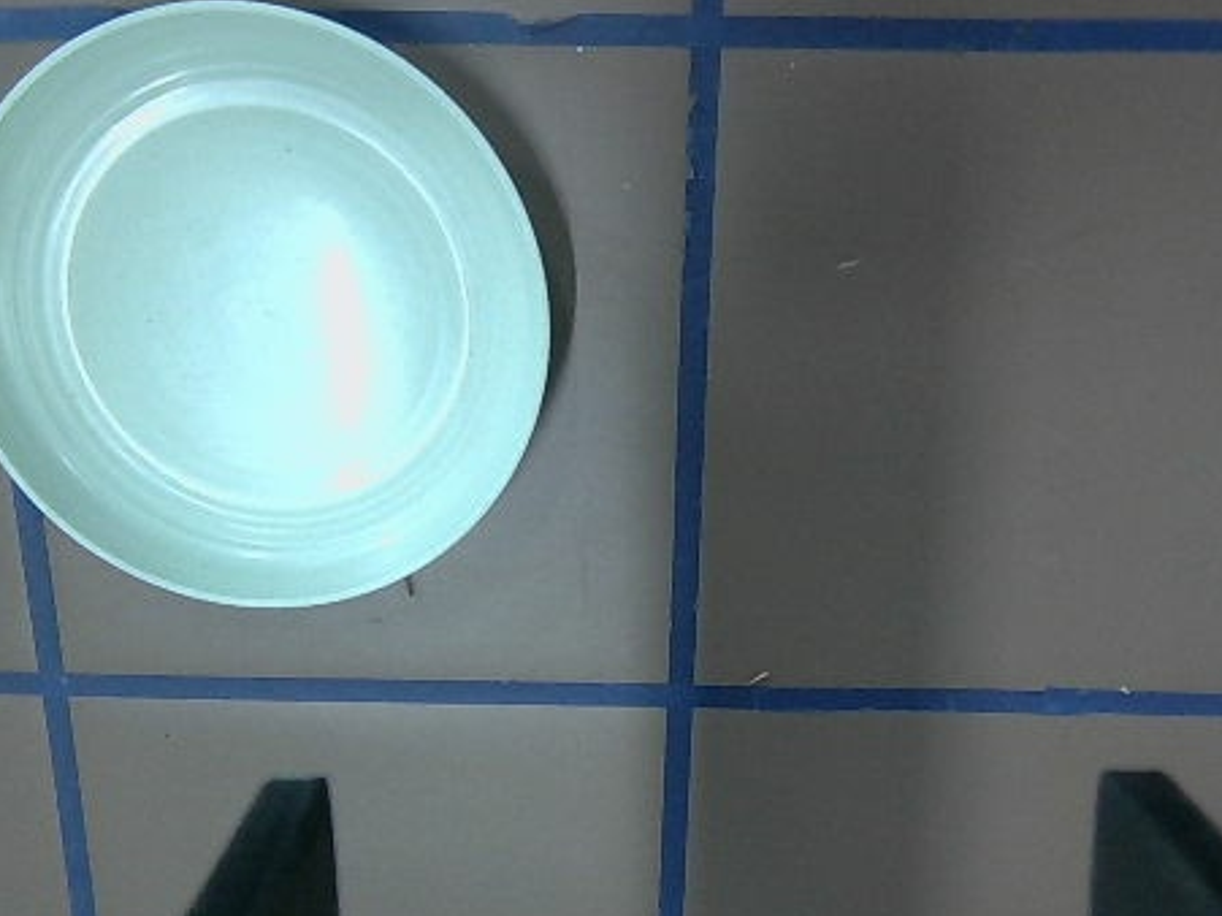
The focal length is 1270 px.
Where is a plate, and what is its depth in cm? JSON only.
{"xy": [250, 302], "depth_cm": 42.6}
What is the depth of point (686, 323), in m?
0.43
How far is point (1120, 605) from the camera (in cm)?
46.2
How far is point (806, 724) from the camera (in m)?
0.48
